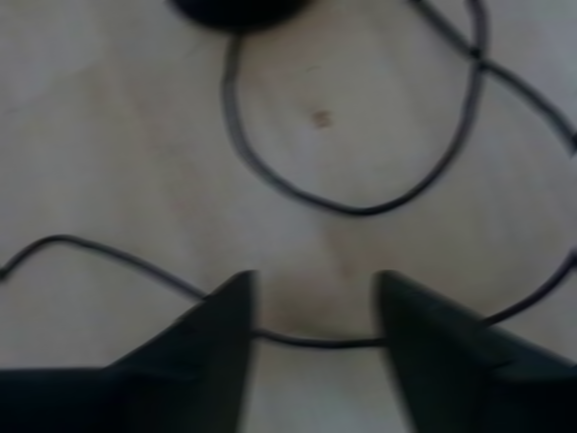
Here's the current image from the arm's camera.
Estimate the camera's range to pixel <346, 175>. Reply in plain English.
It's 0.127m away.
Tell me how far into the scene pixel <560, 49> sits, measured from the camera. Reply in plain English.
Roughly 0.120m.
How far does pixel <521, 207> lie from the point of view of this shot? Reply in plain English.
Looks like 0.119m.
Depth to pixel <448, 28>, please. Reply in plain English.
Roughly 0.125m from the viewpoint.
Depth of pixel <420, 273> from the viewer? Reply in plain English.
About 0.122m.
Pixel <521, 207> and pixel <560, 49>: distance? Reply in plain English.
My estimate is 0.050m.
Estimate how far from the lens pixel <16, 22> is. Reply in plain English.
Around 0.152m.
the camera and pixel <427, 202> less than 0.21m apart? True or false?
True.
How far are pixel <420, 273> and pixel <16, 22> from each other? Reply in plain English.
approx 0.179m
